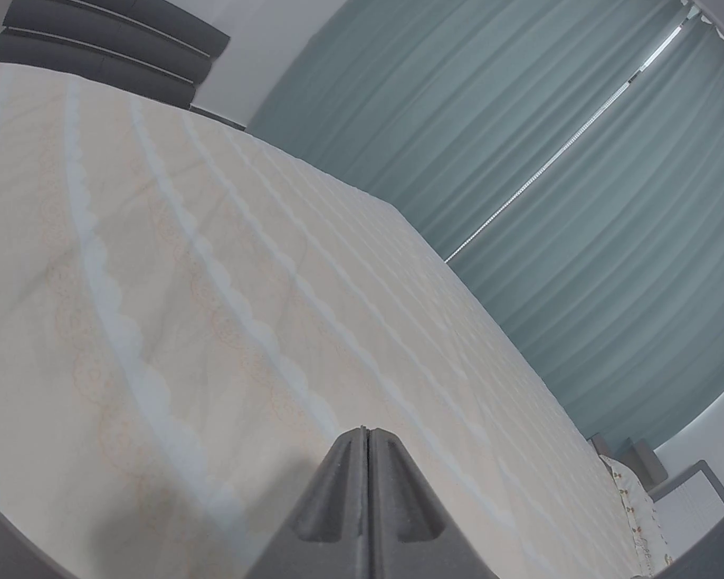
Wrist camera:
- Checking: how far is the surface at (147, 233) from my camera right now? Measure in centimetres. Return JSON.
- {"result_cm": 14.8}
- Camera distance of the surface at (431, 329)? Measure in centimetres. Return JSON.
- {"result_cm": 39.0}
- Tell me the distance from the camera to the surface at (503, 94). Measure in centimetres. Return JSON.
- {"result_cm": 106.0}
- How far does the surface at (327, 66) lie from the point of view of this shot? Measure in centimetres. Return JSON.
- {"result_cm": 139.3}
